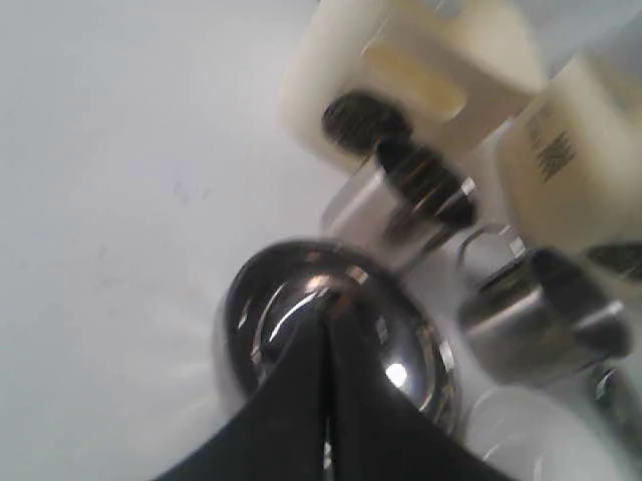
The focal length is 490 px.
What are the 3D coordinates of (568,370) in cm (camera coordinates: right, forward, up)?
(16.2, 32.5, -9.9)

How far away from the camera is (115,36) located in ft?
1.211

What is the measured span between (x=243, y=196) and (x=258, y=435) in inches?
10.58

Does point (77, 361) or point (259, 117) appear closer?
point (77, 361)

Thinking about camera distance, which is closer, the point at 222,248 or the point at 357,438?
the point at 357,438

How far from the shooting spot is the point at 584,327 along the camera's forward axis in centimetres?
33.1

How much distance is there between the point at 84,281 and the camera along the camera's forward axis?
237 mm

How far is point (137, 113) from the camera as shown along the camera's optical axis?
0.328 m

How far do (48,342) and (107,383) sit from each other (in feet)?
0.099

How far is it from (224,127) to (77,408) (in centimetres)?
22.1

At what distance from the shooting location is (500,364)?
339 millimetres

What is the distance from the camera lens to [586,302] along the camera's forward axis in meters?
0.340

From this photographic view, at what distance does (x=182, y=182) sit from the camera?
1.016 feet

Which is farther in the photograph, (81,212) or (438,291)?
(438,291)

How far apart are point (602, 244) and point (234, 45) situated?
1.237ft

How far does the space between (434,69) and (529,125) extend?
0.271 metres

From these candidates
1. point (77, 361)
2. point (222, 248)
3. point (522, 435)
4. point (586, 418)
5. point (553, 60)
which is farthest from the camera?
point (553, 60)

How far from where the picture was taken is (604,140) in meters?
0.429

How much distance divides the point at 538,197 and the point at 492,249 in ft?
0.243

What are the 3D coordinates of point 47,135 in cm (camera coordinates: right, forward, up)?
(-15.2, 27.9, 4.6)

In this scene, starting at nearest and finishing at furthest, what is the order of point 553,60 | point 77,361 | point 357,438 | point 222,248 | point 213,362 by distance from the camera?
1. point 357,438
2. point 77,361
3. point 213,362
4. point 222,248
5. point 553,60

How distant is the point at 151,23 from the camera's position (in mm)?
404

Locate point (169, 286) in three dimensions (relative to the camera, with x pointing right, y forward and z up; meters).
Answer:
(-0.078, 0.259, -0.035)
